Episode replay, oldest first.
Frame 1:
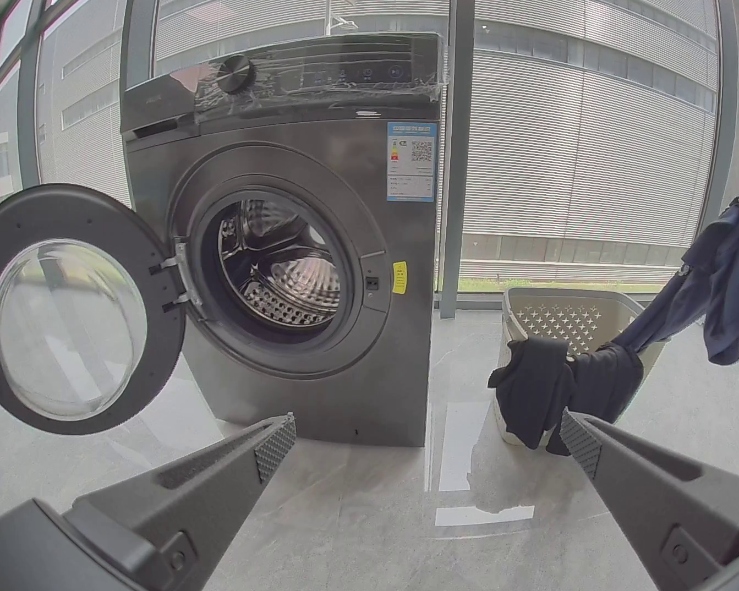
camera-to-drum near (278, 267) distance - 0.81 m
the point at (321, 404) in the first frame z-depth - 0.63 m
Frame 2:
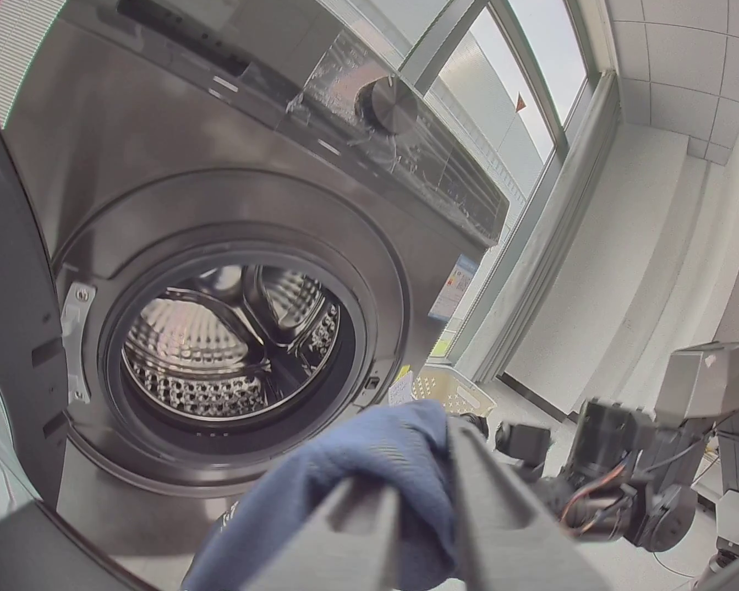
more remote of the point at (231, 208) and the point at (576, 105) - the point at (576, 105)
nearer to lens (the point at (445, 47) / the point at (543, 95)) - the point at (445, 47)
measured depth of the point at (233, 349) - 0.62 m
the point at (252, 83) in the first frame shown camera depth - 0.34 m
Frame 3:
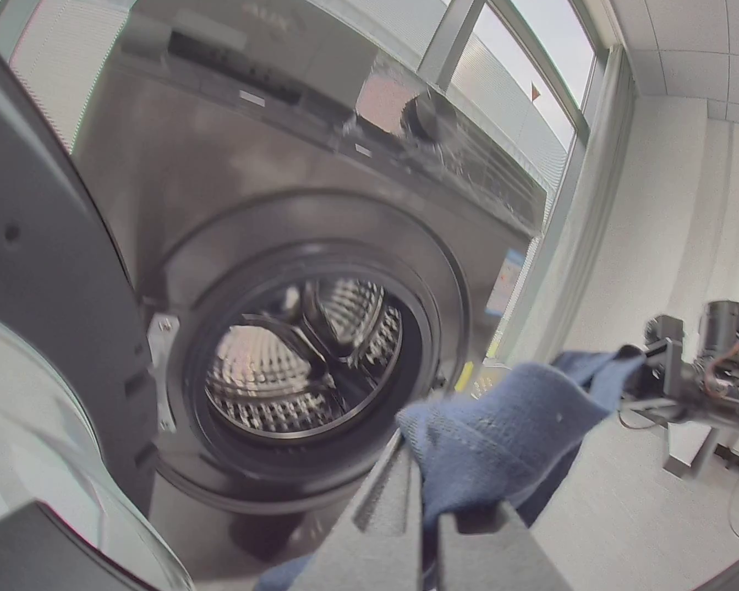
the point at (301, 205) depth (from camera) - 0.26 m
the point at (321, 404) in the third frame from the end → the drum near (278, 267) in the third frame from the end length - 0.40 m
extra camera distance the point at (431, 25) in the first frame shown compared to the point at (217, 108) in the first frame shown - 0.42 m
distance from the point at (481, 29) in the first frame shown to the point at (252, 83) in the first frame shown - 0.99 m
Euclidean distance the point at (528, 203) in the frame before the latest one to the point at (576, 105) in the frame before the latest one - 0.97 m
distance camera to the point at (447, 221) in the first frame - 1.00 m
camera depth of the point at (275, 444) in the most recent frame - 0.41 m
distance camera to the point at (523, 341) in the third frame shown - 1.83 m
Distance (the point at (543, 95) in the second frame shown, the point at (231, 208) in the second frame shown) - 2.01 m
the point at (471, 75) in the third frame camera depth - 1.06 m
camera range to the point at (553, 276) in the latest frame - 1.69 m
